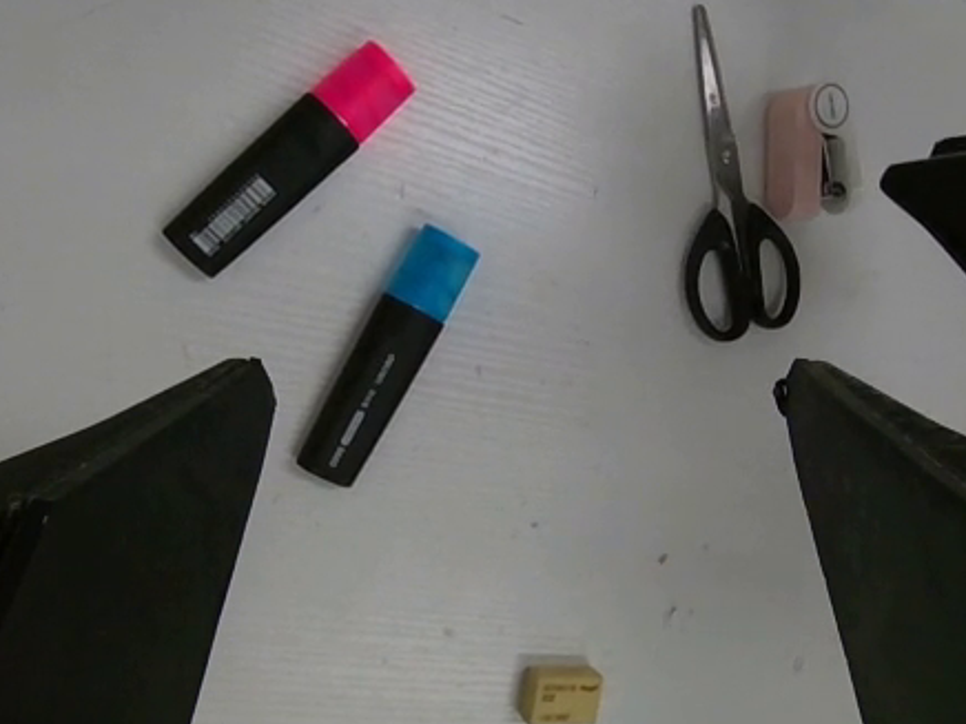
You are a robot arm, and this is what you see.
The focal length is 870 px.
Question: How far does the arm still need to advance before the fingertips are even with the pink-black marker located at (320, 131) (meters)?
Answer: About 0.160 m.

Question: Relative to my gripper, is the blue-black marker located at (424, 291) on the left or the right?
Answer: Left.

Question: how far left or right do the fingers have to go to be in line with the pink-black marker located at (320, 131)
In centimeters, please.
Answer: I'd say 8.1 cm to the left.

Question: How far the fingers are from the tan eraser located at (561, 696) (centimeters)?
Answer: That's about 27.4 cm.

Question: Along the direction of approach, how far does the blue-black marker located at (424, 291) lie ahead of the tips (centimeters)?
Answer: Still 12.6 cm.

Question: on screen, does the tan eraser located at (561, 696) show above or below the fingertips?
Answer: The tan eraser located at (561, 696) appears below the fingertips in the frame.

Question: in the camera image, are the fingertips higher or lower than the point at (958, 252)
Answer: The fingertips are lower in the camera image.

